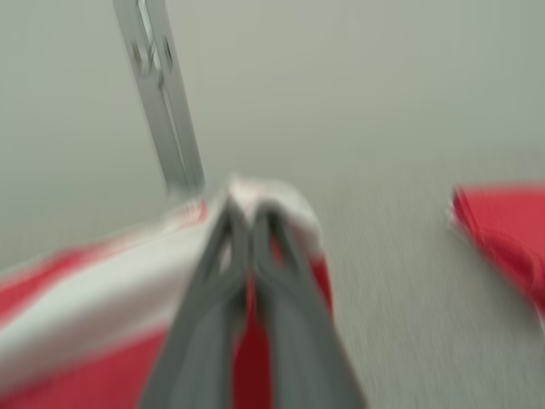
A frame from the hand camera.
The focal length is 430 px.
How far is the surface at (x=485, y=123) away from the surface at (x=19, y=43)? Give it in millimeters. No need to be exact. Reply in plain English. About 816 mm, straight-line.
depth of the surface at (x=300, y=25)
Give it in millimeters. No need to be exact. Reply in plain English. 691 mm.
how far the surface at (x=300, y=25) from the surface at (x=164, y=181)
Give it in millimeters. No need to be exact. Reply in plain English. 372 mm or so.
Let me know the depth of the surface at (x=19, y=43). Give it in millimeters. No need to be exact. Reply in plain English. Around 677 mm.
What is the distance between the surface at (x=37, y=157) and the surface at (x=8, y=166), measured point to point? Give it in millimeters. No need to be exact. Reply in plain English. Close to 62 mm.
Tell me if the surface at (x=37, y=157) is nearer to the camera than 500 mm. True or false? False.
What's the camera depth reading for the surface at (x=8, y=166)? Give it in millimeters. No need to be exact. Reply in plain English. Around 779 mm.
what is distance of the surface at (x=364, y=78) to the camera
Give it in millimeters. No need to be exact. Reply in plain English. I'd say 738 mm.
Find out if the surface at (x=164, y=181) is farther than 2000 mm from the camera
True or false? False.
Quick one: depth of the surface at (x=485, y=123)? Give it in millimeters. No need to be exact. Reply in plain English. Depth: 787 mm.
